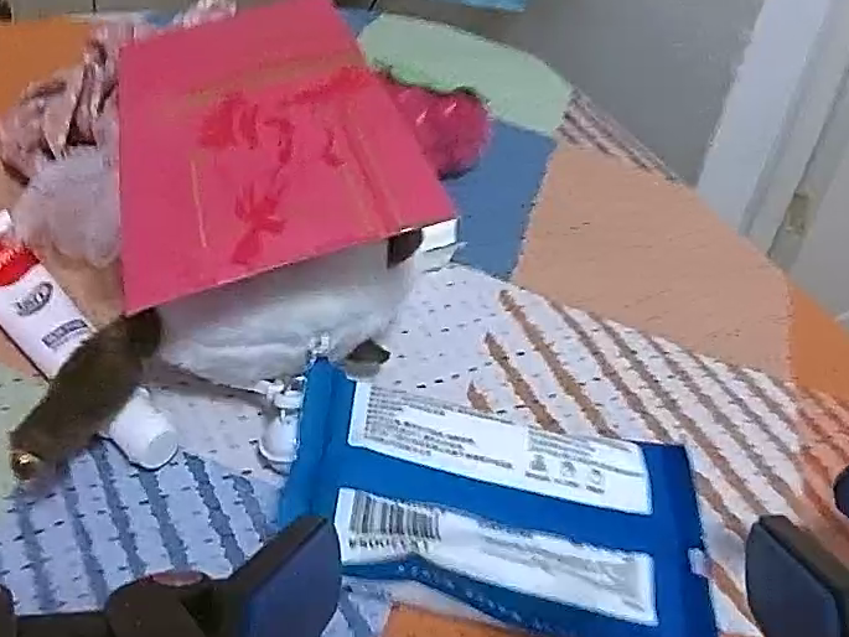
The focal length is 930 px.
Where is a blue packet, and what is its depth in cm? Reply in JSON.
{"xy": [514, 519], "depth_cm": 24.5}
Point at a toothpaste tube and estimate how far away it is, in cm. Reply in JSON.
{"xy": [13, 296], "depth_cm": 27.6}
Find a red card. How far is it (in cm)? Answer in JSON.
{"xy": [267, 160], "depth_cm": 25.8}
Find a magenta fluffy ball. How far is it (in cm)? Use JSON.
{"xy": [446, 123], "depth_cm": 37.9}
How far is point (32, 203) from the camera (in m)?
0.277
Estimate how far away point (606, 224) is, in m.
0.401
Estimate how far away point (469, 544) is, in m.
0.234
